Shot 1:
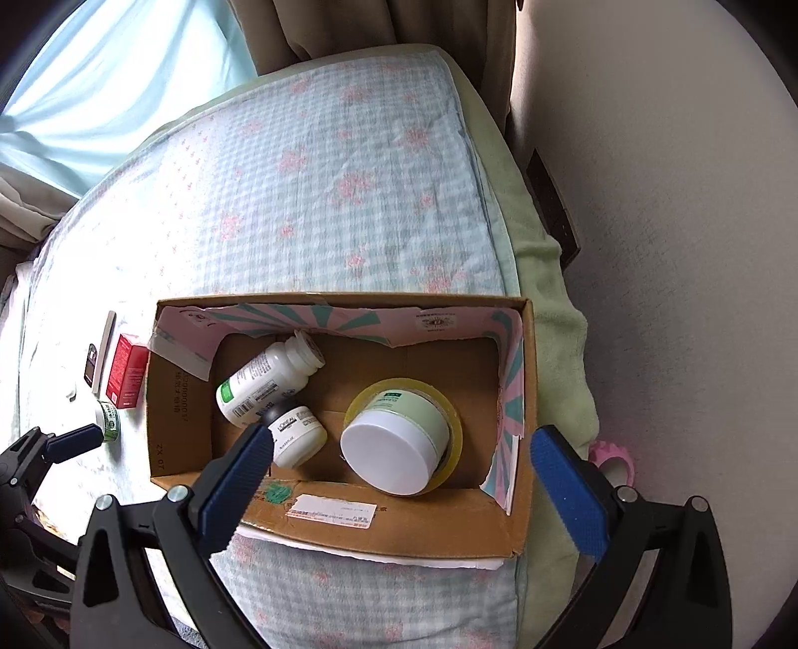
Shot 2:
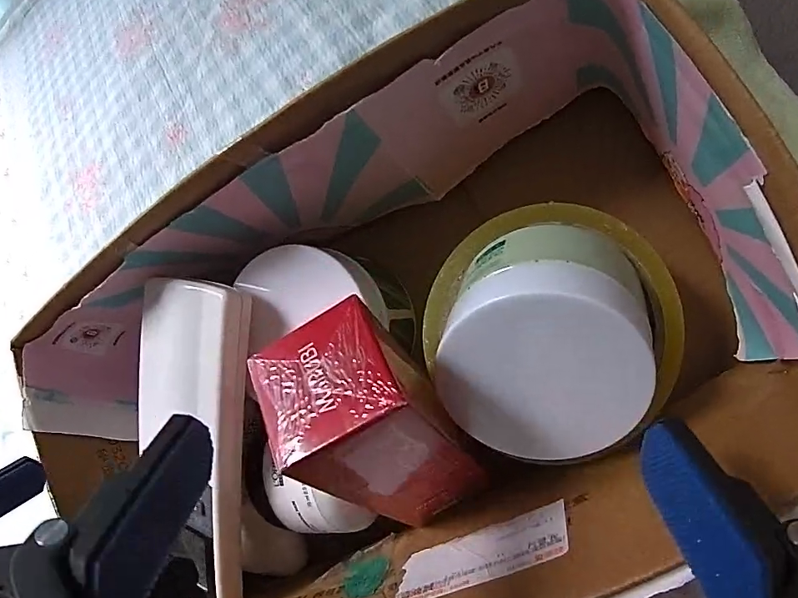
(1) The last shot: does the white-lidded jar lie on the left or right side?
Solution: Right
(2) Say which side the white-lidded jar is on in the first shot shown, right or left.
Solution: Left
